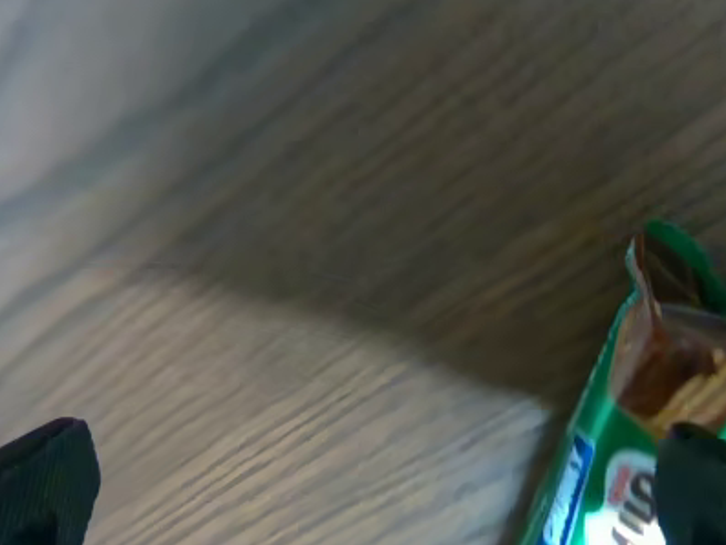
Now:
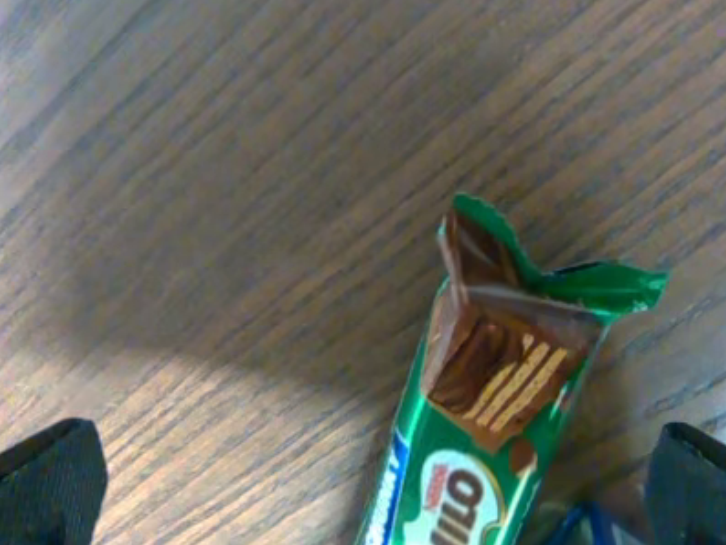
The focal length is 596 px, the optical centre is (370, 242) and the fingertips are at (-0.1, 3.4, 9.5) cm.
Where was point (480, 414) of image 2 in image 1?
[668, 420]
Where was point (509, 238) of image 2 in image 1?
[699, 262]
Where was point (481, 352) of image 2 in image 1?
[673, 363]
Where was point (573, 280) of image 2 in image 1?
out of view
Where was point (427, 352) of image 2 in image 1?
[614, 359]
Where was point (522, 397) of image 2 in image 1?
[711, 407]
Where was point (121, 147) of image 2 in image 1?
[328, 158]
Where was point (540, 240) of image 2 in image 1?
[725, 266]
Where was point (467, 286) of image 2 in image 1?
[659, 303]
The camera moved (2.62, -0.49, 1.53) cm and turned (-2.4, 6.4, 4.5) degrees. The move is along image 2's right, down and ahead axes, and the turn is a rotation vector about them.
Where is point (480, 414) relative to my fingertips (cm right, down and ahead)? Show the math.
Same point in image 1: (668, 420)
Lens distortion: small
Corrected for the turn = (668, 420) rotated by (2.4, -6.4, -4.5) degrees = (597, 365)
Shift in x = 597 - 480 = 117 px
Pixels from centre = 597 - 370 = 227 px
Depth = (focal length · move right - pixels from centre · move ahead) / shift = (596 · 2.62 - 227 · 1.53) / 117 = (1561.52 - 347.31) / 117 = 1214.21 / 117 = 10.4 cm
Right of the camera = (x - centre x) · depth / focal length = (480 - 370) · 10.4 / 596 = 1.9 cm
Down from the camera = (y - centre y) · depth / focal length = (414 - 242) · 10.4 / 596 = 3.0 cm
Offset = (right, down, depth) - fingertips = (1.9, 3.0, 10.4) - (-0.1, 3.4, 9.5) = (2.0, -0.4, 0.9) cm
Is that point where the fingertips would close? maybe
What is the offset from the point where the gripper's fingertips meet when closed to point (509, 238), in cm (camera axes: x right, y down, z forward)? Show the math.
Same point in image 1: (699, 262)
Lens distortion: small
Corrected for the turn = (699, 262) rotated by (2.4, -6.4, -4.5) degrees = (617, 215)
Shift in x = 617 - 509 = 108 px
Pixels from centre = 617 - 370 = 247 px
Depth = (focal length · move right - pixels from centre · move ahead) / shift = (596 · 2.62 - 247 · 1.53) / 108 = (1561.52 - 377.91) / 108 = 1183.61 / 108 = 11.0 cm
Right of the camera = (x - centre x) · depth / focal length = (509 - 370) · 11.0 / 596 = 2.6 cm
Down from the camera = (y - centre y) · depth / focal length = (238 - 242) · 11.0 / 596 = -0.1 cm
Offset = (right, down, depth) - fingertips = (2.6, -0.1, 11.0) - (-0.1, 3.4, 9.5) = (2.7, -3.5, 1.5) cm
Is that point where the fingertips would close? no
